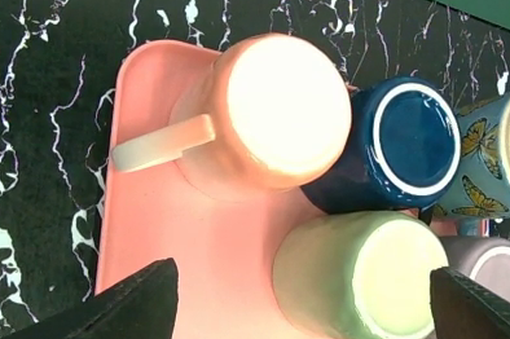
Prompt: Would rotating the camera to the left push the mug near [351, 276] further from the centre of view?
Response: yes

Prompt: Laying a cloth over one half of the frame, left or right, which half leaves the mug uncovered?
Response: left

